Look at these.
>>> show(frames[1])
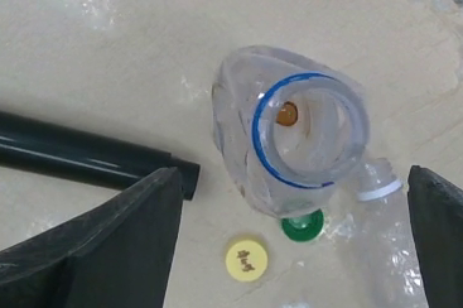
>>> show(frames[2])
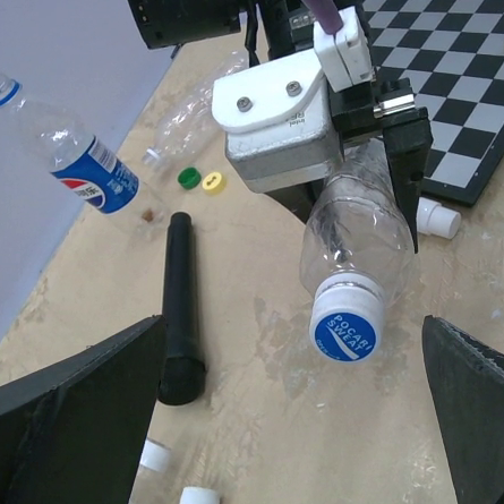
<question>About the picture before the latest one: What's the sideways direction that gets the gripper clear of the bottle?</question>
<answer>Left</answer>
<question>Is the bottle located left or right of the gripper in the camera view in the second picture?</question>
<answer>Left</answer>
